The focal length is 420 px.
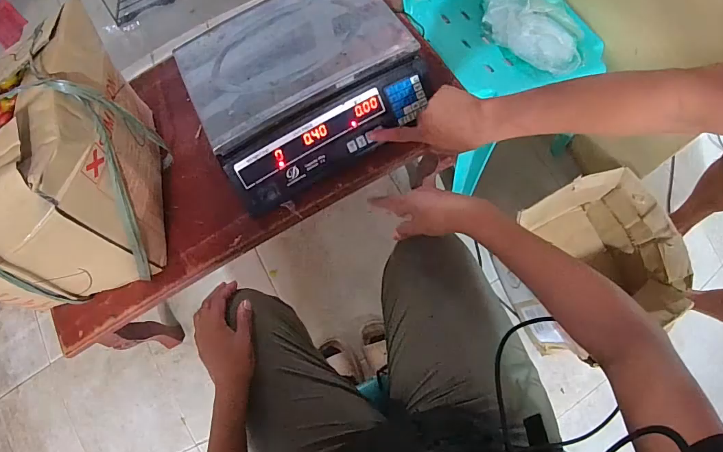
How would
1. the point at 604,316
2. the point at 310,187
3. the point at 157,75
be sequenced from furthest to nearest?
the point at 157,75, the point at 310,187, the point at 604,316

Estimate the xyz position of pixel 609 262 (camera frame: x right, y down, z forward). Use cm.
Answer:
(66.2, 10.2, 98.8)

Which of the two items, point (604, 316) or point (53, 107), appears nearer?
point (604, 316)

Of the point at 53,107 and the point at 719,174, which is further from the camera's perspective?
the point at 719,174

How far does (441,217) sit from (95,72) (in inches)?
17.74

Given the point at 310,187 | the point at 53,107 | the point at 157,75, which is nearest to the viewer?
the point at 53,107

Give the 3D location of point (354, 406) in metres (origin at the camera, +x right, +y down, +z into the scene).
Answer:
(-0.012, 0.240, 0.526)

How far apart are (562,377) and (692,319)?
52.2 cm

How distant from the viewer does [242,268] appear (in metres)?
1.071

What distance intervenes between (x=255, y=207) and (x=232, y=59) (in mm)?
234

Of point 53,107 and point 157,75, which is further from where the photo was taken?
point 157,75

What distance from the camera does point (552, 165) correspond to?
1110 mm

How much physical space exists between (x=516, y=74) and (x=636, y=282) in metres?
0.631

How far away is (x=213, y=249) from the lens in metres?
0.637

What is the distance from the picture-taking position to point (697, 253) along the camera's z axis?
1.033 m

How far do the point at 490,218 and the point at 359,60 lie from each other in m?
0.320

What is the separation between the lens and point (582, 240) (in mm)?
1016

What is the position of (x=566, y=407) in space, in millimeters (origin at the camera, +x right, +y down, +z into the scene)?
(525, 479, 935)

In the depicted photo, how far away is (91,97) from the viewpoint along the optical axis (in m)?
0.400

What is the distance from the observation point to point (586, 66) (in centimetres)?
71.1

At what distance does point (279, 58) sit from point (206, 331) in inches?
15.89

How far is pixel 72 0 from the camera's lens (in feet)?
1.338

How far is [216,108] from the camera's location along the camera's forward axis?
0.575 metres
